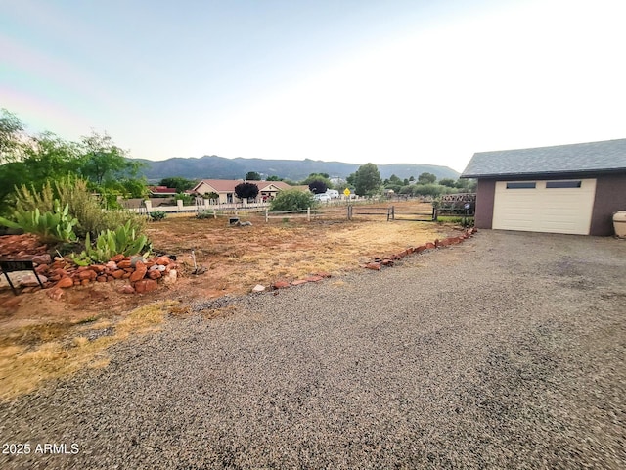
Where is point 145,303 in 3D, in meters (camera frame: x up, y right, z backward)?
(-1.14, -2.81, -4.19)

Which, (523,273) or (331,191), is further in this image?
(331,191)

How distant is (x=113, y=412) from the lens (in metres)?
2.00

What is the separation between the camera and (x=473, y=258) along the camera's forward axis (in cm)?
689

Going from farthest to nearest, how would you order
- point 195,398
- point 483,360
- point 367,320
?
point 367,320
point 483,360
point 195,398

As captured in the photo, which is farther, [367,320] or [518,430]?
[367,320]

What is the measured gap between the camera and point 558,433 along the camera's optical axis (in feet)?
5.84

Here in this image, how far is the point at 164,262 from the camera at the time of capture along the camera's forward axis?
5.45 metres

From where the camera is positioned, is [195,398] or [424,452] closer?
[424,452]

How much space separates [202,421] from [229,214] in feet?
70.6

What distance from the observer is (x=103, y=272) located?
4.75 meters

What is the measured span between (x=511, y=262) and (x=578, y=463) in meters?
5.93

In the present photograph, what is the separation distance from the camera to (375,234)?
11.3 meters

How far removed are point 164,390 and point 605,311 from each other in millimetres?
5777

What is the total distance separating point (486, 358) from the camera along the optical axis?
2.65 metres

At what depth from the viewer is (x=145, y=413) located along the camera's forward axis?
1994 millimetres

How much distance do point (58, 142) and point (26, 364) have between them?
13401mm

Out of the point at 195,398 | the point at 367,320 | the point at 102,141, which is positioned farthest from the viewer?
the point at 102,141

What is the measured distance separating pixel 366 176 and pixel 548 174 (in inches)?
1811

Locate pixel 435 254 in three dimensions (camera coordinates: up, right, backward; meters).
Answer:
(-0.56, 3.60, -7.34)

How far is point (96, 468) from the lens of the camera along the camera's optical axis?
1.57m

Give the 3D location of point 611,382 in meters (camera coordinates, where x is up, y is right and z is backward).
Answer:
(-1.34, 2.71, -2.27)

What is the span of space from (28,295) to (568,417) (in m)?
6.88
